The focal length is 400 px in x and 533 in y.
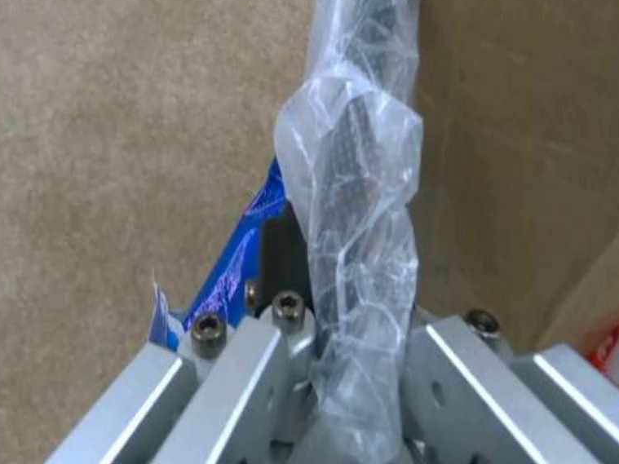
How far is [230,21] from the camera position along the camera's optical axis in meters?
0.494

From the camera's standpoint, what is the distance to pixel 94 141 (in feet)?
1.330

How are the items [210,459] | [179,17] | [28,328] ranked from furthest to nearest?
[179,17] > [28,328] > [210,459]

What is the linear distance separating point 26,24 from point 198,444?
1.675ft

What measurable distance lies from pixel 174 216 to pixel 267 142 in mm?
124

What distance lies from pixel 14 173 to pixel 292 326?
16.09 inches

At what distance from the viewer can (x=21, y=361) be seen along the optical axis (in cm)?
33.6

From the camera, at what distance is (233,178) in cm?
43.7

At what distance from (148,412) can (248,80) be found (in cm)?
44.0

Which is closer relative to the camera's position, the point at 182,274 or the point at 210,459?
the point at 210,459

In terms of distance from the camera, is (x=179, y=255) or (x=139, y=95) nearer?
(x=179, y=255)

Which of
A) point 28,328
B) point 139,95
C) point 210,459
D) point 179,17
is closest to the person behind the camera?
point 210,459

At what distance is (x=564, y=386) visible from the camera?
80mm

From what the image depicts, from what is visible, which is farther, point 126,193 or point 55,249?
point 126,193

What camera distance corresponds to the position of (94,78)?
424mm

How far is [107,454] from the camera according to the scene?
62 millimetres

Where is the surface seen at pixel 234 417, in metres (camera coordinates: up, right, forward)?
(-0.024, -0.013, 0.069)

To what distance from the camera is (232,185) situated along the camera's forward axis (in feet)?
1.426

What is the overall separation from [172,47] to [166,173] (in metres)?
0.127

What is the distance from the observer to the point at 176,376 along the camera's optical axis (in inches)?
3.10

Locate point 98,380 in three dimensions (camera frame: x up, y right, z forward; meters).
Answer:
(-0.102, -0.192, 0.350)

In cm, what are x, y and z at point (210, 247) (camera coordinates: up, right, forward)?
(-1.2, -10.3, 40.9)

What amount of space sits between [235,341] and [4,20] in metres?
0.505
